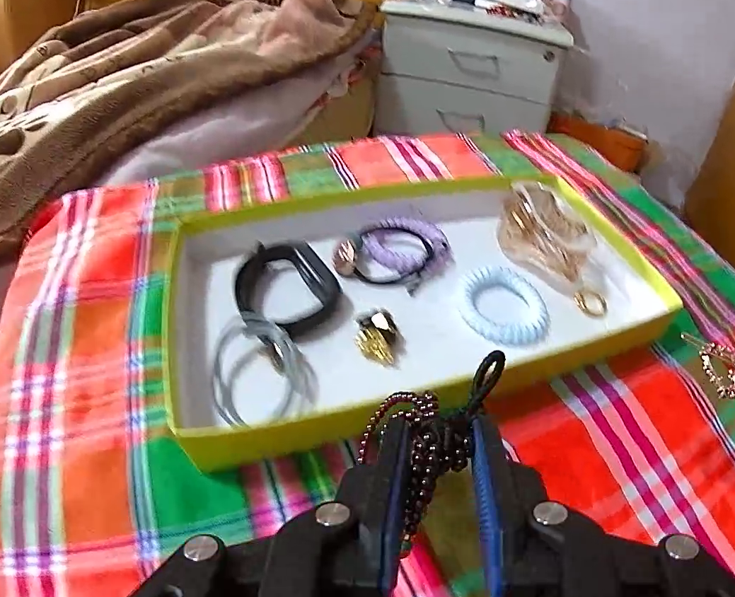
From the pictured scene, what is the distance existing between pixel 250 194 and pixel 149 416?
190mm

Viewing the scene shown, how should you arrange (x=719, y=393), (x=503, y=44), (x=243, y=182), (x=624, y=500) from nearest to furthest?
1. (x=624, y=500)
2. (x=719, y=393)
3. (x=243, y=182)
4. (x=503, y=44)

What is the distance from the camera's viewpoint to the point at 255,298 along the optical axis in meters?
0.248

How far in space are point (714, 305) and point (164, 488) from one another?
0.379 m

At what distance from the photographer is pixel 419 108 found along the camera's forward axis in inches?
35.59

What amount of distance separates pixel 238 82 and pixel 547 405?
1.873ft

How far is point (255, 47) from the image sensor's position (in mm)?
823

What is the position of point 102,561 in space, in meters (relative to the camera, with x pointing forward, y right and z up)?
(0.136, -0.120, -0.108)

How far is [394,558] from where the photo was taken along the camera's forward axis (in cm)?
7.3

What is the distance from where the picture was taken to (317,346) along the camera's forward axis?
224mm

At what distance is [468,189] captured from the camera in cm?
30.0

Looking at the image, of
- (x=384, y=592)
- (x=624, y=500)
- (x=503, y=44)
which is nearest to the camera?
(x=384, y=592)

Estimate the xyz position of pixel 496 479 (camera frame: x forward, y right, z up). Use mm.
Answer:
(85, 27, -39)

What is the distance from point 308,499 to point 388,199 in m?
0.195

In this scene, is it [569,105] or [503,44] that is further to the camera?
[569,105]

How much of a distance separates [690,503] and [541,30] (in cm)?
88.2

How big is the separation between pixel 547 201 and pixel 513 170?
0.105 m

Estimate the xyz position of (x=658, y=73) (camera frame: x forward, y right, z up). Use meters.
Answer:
(0.987, 0.855, 0.717)

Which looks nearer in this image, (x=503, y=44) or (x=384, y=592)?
(x=384, y=592)

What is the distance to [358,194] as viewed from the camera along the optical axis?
28.0cm

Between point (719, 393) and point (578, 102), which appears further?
point (578, 102)

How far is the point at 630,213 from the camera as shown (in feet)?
1.108

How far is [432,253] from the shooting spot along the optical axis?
0.857ft
